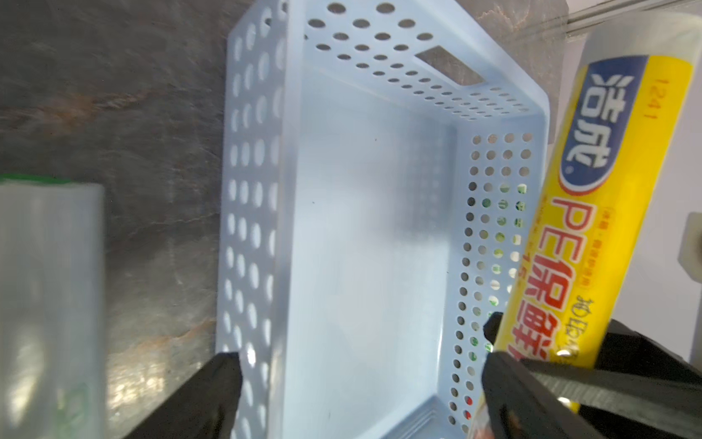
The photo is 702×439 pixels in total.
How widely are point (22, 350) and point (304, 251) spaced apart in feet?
0.399

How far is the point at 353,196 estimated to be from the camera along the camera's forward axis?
20.4cm

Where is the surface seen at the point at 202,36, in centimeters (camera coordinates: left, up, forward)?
(7.1, 8.3, 13.4)

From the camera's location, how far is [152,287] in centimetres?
13.4

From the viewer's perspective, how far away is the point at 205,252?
147mm

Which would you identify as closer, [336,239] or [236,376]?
[236,376]

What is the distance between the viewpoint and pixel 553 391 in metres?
0.115

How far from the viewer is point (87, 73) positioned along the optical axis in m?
0.110

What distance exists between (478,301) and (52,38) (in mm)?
318

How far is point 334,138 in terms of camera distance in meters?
0.187

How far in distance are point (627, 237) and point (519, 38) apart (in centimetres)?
38.9

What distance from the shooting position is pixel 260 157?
10.8cm

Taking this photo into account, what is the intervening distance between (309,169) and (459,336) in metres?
0.226

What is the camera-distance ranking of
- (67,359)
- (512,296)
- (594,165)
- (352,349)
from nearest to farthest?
(67,359)
(594,165)
(512,296)
(352,349)

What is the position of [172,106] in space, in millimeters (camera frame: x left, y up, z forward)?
(82, 49, 130)

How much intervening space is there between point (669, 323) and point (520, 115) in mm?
572

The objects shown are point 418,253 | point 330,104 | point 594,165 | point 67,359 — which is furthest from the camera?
point 418,253

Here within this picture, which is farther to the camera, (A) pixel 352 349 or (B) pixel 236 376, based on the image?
(A) pixel 352 349

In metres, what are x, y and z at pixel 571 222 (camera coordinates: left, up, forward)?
(-0.095, -0.001, 0.120)

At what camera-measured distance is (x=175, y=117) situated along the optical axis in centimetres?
13.1

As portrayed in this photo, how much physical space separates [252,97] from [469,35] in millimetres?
105

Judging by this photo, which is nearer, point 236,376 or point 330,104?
point 236,376

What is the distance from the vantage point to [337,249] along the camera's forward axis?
0.202m
